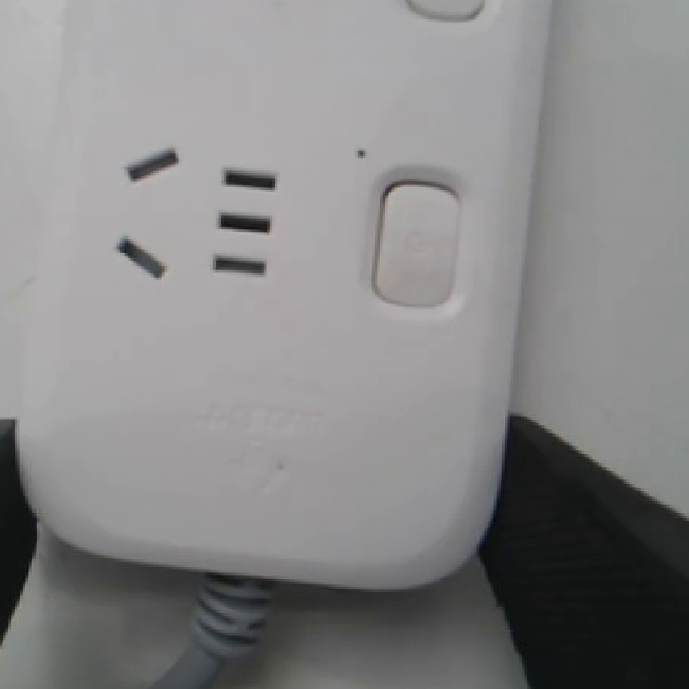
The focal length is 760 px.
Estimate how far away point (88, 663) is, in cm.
13.7
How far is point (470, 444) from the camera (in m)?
0.10
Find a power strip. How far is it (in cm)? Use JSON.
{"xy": [274, 328], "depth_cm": 10.5}
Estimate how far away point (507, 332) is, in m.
0.11
